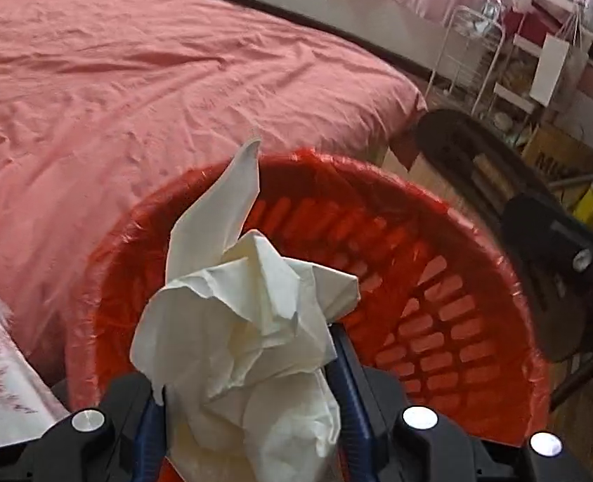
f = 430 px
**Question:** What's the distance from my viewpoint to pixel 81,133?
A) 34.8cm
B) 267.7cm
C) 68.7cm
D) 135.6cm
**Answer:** C

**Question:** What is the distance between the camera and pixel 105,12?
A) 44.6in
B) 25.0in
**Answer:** A

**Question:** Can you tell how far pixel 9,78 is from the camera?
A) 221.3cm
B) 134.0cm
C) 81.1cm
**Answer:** C

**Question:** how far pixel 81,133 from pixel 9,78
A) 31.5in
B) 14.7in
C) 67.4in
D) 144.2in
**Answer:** B

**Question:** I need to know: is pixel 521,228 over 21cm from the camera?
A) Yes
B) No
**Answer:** B

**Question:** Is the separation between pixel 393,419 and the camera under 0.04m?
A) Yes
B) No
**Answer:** B

